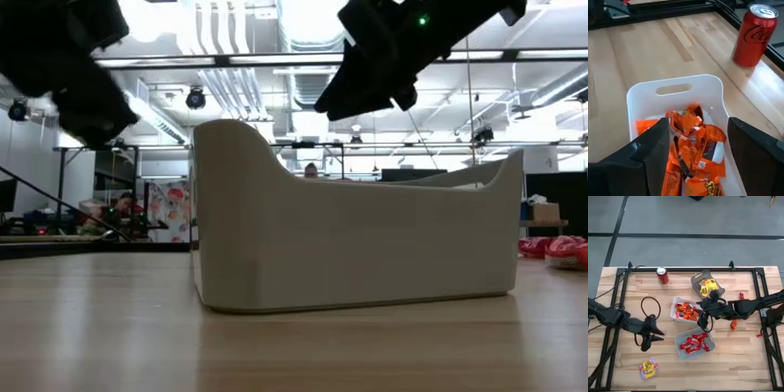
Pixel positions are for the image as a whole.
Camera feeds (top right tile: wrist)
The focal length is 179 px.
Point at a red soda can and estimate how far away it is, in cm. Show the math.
Position in the image: (754, 35)
Endpoints: (740, 29), (767, 42)
Size in pixels = sqrt((767 - 740)**2 + (42 - 29)**2) = 30 px
Physical size ~ 6.3 cm
Depth = focal length * physical size / size in pixels = 179 * 6.3 / 30 = 37.6 cm
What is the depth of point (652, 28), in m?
0.490
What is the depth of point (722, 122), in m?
0.274
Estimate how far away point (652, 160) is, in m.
0.065
